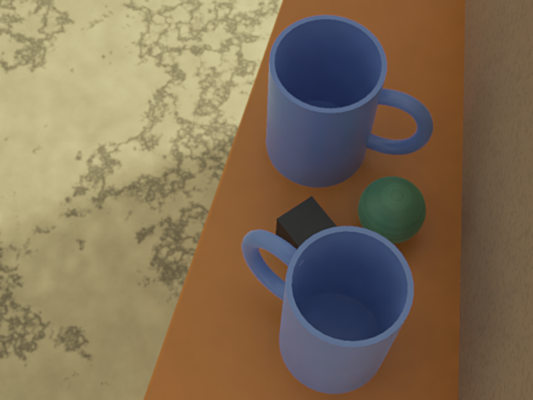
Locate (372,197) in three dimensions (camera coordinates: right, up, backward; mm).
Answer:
(65, 2, -527)

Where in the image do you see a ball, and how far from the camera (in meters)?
[392, 208], 0.520 meters

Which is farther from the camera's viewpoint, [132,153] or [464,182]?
[132,153]

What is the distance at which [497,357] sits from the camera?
0.431 metres

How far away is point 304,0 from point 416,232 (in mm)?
209

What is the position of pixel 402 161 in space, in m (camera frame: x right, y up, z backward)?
(0.093, 0.026, -0.581)

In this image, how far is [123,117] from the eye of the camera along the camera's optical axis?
156.9cm

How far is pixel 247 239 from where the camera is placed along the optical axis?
18.68 inches

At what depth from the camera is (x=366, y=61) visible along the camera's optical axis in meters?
0.529

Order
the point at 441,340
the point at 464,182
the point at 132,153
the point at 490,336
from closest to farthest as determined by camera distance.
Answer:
the point at 490,336
the point at 441,340
the point at 464,182
the point at 132,153

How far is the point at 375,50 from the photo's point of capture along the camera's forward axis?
51.1cm

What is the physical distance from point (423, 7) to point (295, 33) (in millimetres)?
162

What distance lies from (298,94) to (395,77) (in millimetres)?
76

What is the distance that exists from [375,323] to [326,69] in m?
0.168

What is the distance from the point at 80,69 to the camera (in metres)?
1.613

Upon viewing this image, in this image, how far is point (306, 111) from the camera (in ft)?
1.604

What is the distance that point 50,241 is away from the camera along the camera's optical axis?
1.460m
